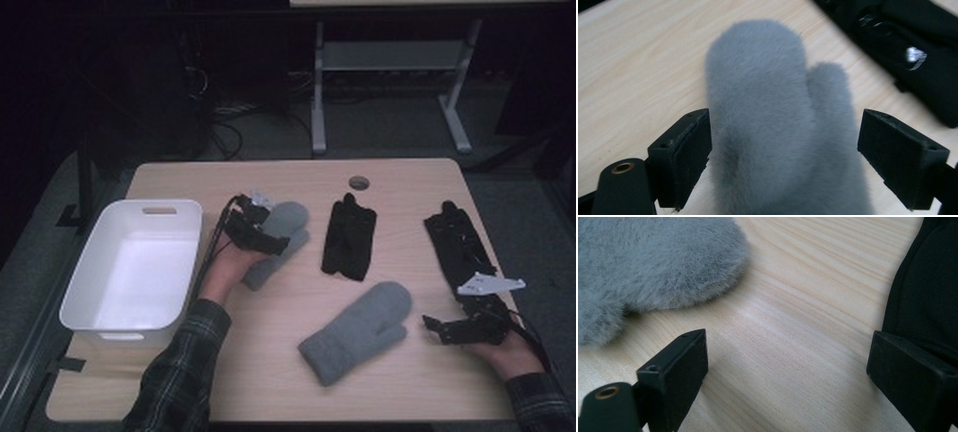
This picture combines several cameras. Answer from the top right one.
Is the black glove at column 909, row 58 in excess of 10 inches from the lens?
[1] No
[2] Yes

1

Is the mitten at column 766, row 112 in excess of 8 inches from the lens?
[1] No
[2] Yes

1

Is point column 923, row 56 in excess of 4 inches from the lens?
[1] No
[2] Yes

2

